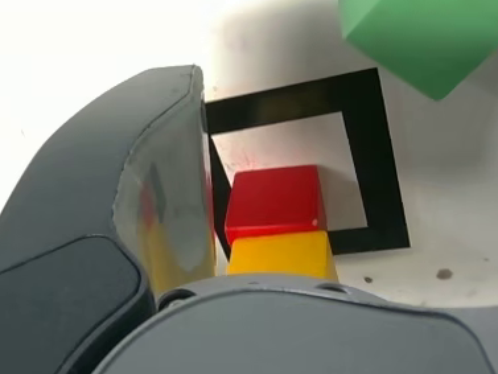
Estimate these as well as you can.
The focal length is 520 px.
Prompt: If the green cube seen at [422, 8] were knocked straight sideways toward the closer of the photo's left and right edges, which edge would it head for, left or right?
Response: right

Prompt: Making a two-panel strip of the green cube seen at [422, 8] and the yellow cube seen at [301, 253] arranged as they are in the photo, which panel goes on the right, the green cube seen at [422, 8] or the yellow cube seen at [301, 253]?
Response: the green cube

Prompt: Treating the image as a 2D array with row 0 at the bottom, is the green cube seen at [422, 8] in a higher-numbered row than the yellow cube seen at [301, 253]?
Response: yes

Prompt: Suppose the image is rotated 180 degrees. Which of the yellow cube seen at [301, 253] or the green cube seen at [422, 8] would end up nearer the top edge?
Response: the yellow cube

